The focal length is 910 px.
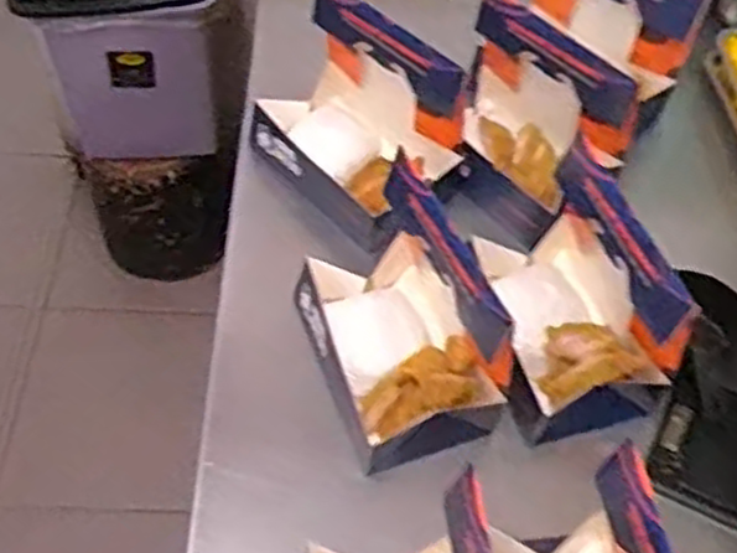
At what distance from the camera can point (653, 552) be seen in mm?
516

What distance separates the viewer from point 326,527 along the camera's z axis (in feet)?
2.22

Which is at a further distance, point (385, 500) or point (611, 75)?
point (611, 75)

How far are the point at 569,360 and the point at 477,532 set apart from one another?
0.24 meters

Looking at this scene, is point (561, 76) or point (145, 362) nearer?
point (561, 76)

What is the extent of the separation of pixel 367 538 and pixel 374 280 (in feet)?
0.68

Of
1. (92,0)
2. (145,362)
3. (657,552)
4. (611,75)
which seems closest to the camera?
(657,552)

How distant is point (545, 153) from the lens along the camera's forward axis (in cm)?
82.2

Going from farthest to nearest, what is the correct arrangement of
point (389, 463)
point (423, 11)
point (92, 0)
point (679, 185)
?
1. point (92, 0)
2. point (679, 185)
3. point (423, 11)
4. point (389, 463)

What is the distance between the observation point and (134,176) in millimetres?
1605

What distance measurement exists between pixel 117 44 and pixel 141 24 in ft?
0.17

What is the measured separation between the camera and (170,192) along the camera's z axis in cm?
165.9

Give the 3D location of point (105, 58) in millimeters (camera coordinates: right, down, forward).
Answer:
(-399, -330, 1379)

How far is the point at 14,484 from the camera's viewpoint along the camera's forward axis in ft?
6.16

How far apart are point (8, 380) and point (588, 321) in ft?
4.83

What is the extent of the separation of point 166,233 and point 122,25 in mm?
501

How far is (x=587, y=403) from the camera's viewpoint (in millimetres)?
694

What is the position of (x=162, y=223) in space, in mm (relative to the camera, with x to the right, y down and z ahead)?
(-390, -100, 1722)

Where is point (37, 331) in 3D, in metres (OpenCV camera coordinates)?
(-0.684, 0.114, 1.880)

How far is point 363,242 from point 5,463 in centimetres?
137.3

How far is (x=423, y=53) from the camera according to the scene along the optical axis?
2.458 ft

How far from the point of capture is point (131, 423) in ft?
6.30

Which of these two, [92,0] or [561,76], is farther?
[92,0]
